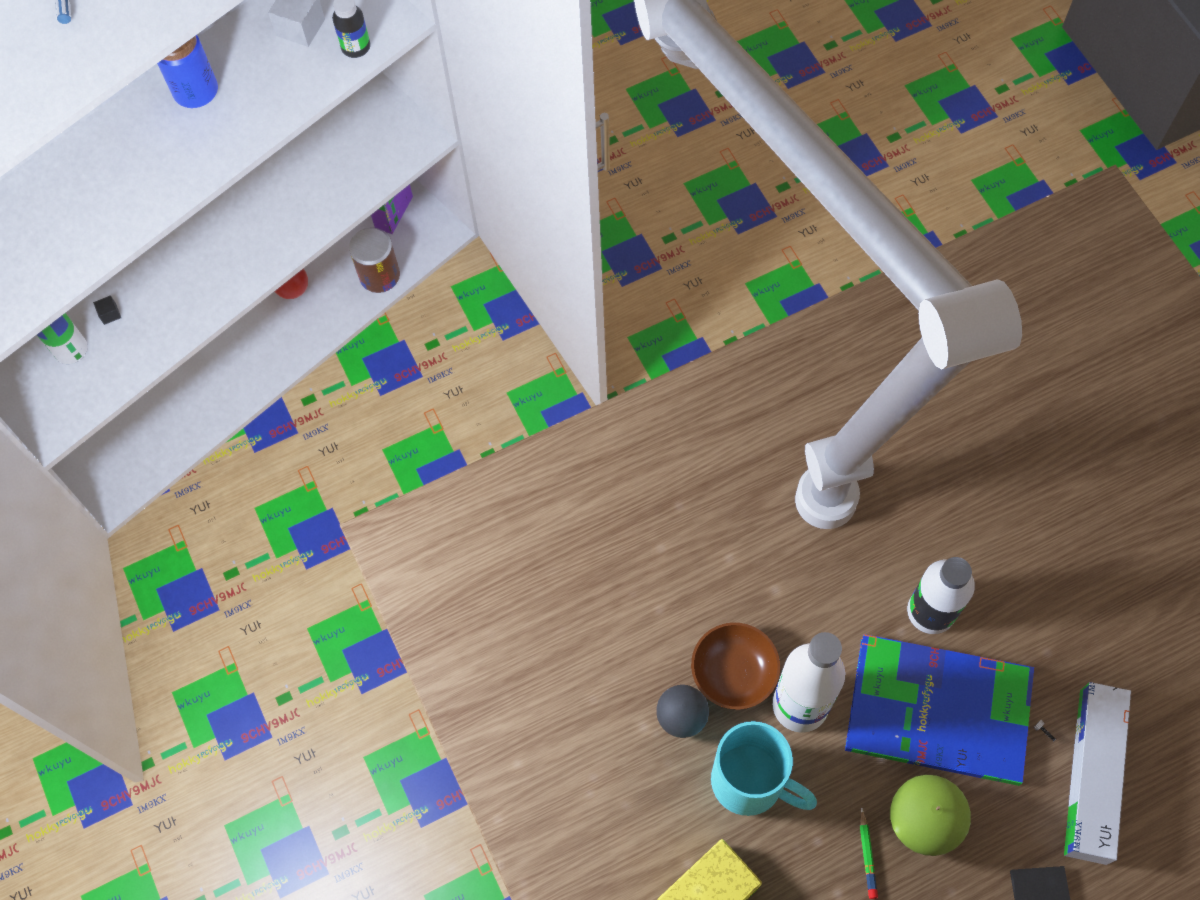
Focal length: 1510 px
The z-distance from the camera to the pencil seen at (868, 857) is 1.5 m.
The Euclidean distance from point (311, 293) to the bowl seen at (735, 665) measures 1.4 m.
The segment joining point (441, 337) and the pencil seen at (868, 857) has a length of 1.4 m.
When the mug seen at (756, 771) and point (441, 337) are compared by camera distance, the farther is point (441, 337).
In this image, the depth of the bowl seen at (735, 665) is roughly 1.6 m.
